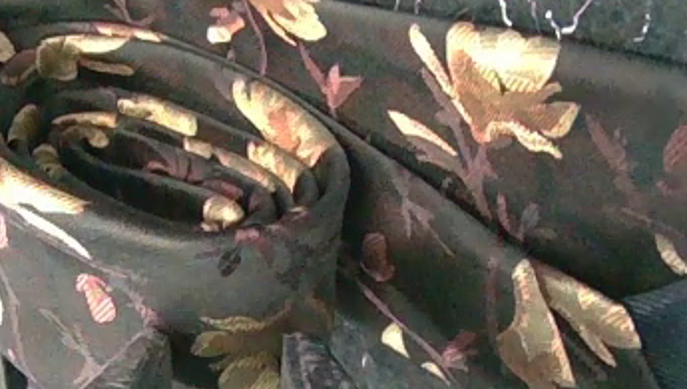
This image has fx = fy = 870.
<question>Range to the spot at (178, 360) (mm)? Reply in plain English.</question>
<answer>From where the picture was taken, the spot at (178, 360) is about 146 mm away.</answer>
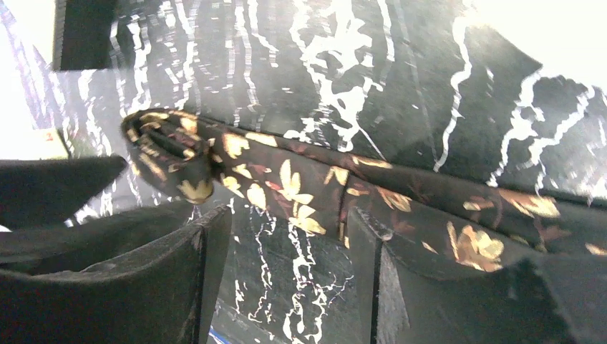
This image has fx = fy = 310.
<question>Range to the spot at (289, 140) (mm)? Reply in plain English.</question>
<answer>From where the picture was taken, the spot at (289, 140) is about 220 mm away.</answer>
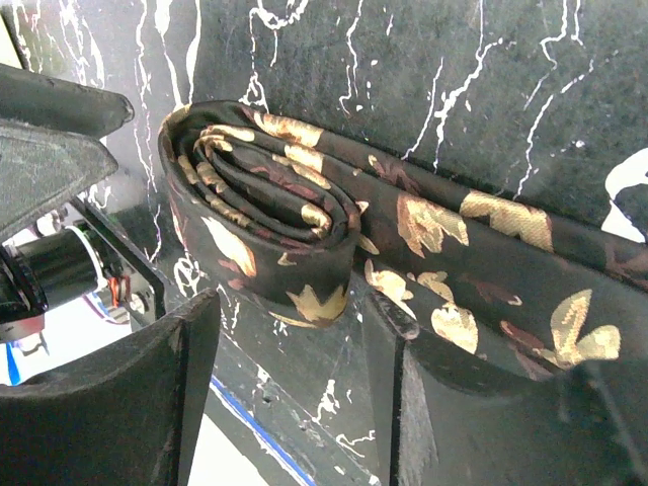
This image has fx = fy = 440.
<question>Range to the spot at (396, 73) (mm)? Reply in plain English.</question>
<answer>From where the picture was taken, the spot at (396, 73) is about 148 mm away.</answer>
